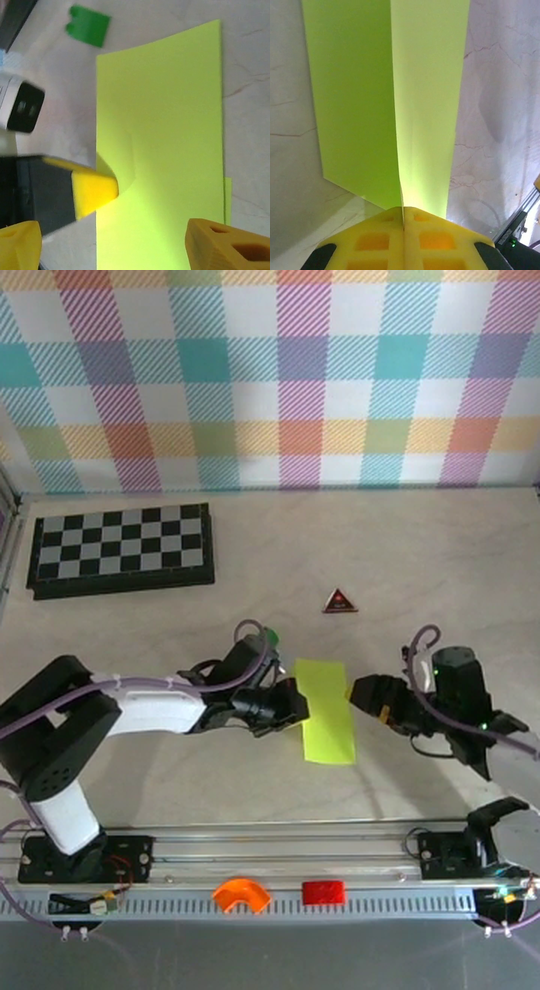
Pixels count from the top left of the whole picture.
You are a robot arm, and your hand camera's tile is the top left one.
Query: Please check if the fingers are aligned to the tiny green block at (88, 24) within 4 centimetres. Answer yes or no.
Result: No
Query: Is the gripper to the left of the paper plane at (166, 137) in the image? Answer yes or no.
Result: Yes
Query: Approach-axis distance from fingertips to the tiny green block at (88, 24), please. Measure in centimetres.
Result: 19.3 centimetres in the pointing direction.
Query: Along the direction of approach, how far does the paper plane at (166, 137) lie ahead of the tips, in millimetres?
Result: 84 millimetres more.
